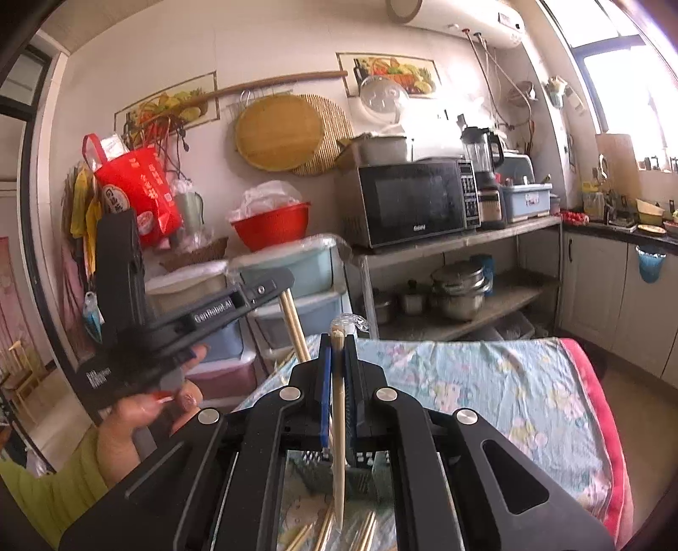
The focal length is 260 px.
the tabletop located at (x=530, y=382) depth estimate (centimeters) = 39.4
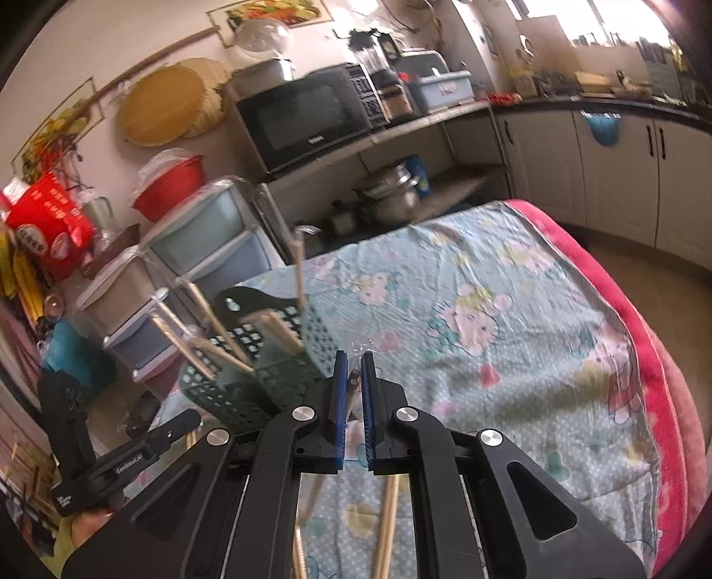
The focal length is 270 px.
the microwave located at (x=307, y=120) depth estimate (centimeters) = 71.0
